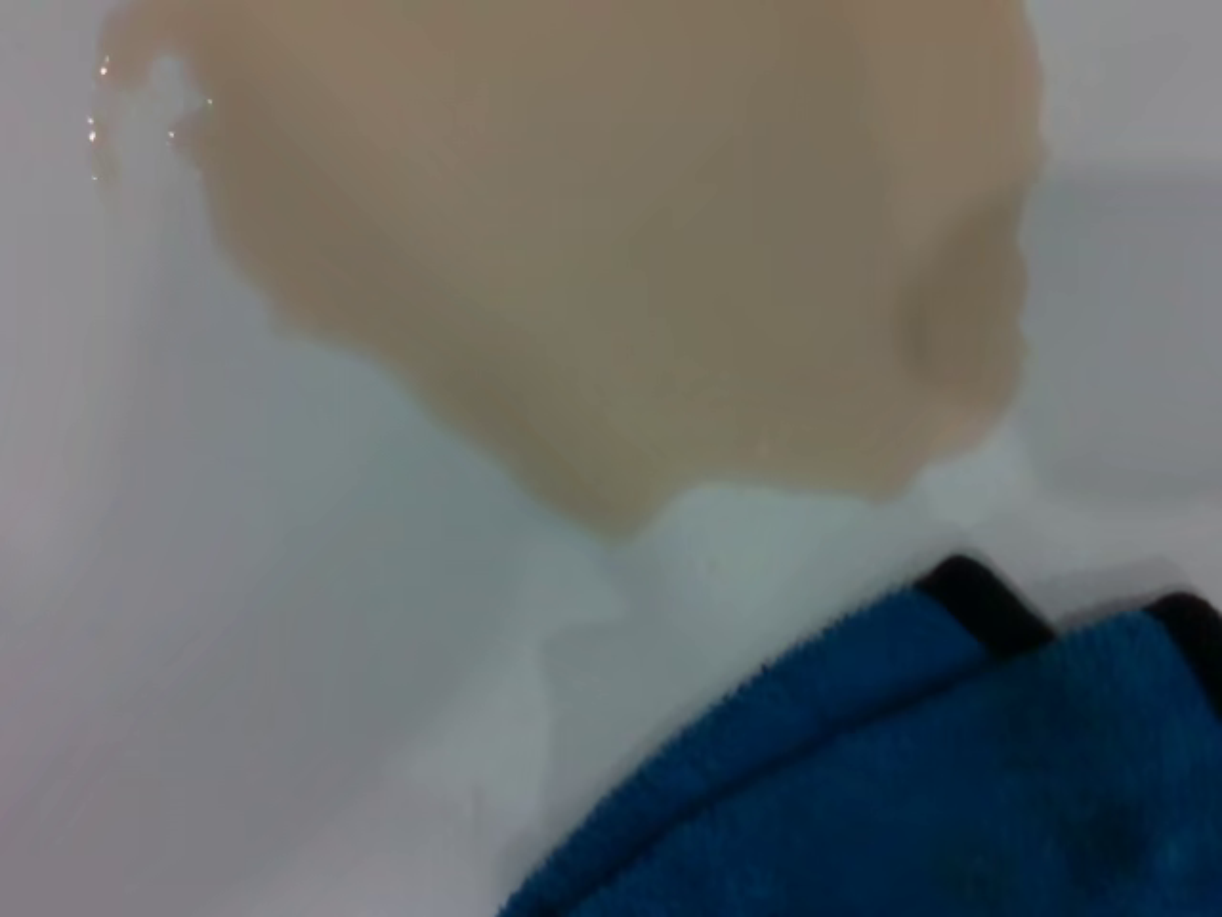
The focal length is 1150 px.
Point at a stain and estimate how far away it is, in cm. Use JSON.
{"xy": [673, 247], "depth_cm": 17.7}
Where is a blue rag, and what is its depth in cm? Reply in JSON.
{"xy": [936, 759], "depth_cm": 17.0}
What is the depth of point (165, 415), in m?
0.176
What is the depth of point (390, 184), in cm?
17.6
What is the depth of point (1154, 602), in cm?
17.6
